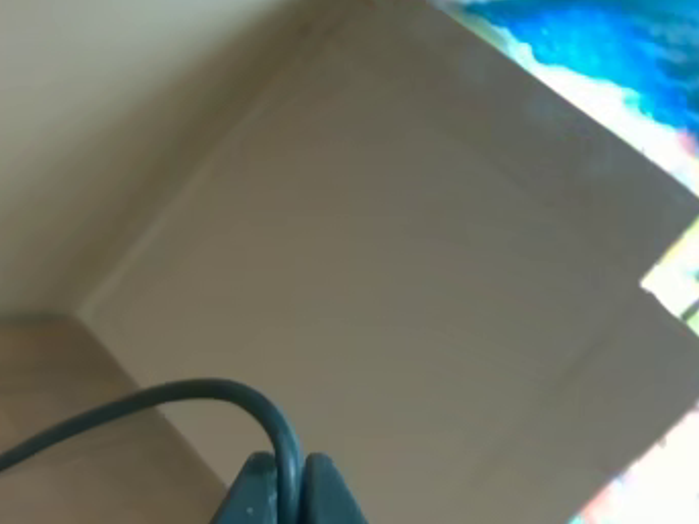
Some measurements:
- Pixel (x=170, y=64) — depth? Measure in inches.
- That's 33.6in.
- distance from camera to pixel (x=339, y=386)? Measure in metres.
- About 1.023m.
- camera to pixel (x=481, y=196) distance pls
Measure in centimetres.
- Roughly 99.1cm.
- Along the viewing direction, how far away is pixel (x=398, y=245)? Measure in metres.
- Estimated at 1.014m.
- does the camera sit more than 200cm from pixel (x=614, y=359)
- Nope
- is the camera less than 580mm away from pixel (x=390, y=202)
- Nope
